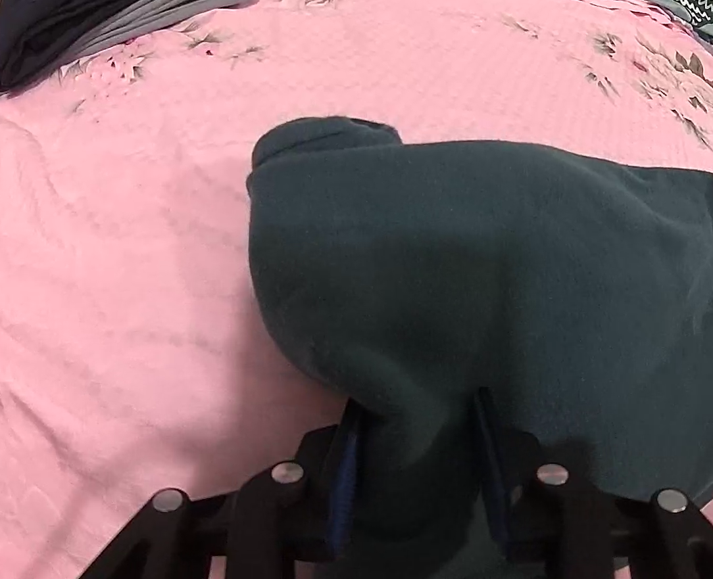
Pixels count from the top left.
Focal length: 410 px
How far is the point at (423,304) from the point at (644,217), in cm? Number only.
Answer: 9.7
The point at (657,512) — depth, in cm? Number only.
Answer: 5.2
I want to know how far the point at (423,304) is from the camera. (in cm) Number only.
Answer: 10.7
In this picture, how far from the camera is the point at (397,535), in cm? Number only.
Answer: 9.5
At what distance from the camera does the point at (644,217) appear, in cm? Number only.
Answer: 12.4
